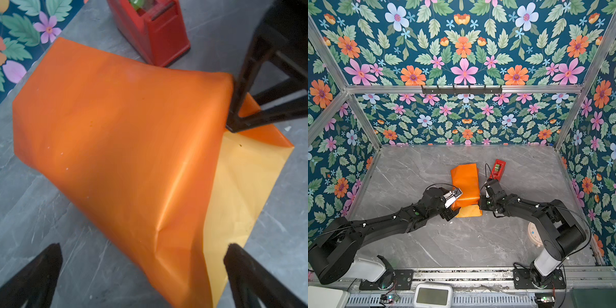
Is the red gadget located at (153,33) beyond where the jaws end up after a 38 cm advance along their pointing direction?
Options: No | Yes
No
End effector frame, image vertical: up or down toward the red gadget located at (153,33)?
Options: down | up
up
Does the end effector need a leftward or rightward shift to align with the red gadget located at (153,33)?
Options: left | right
right
